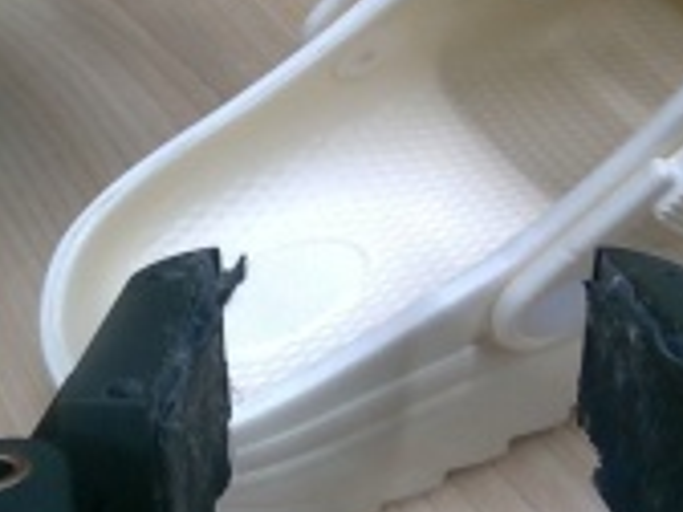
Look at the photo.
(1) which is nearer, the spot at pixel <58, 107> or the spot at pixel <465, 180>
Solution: spot at pixel <465, 180>
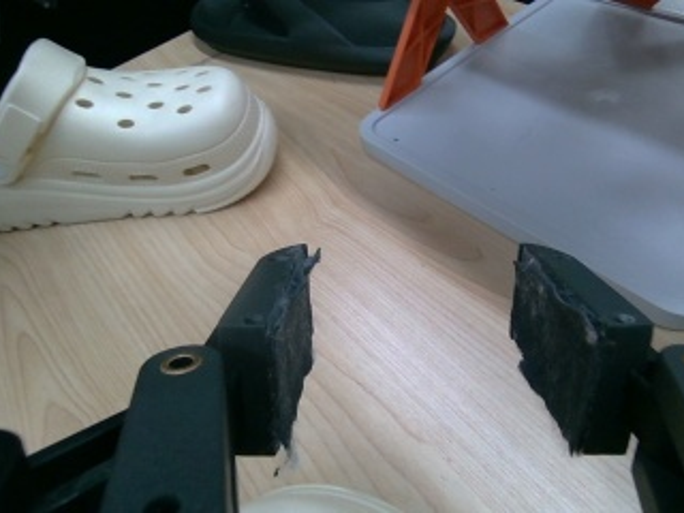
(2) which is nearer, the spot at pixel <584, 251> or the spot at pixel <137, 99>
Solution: spot at pixel <584, 251>
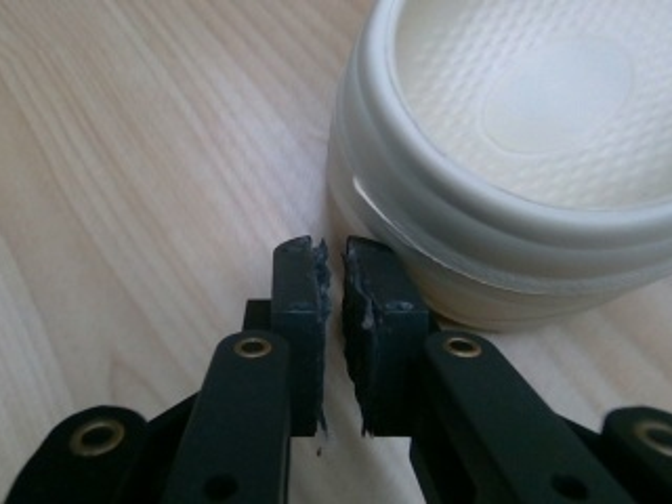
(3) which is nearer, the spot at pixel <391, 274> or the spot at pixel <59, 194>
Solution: spot at pixel <391, 274>
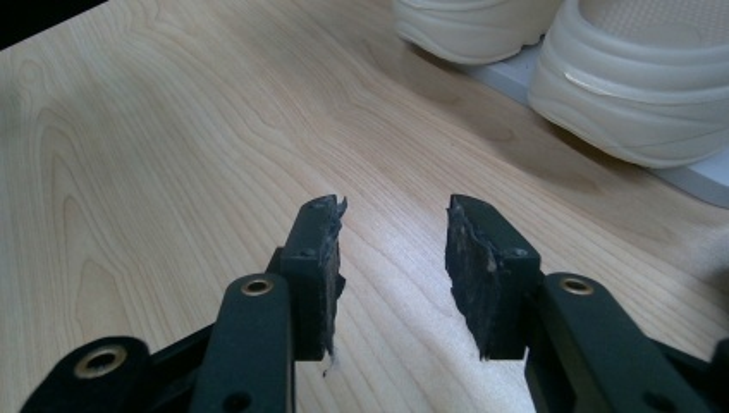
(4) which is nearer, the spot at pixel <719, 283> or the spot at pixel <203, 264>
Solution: spot at pixel <719, 283>
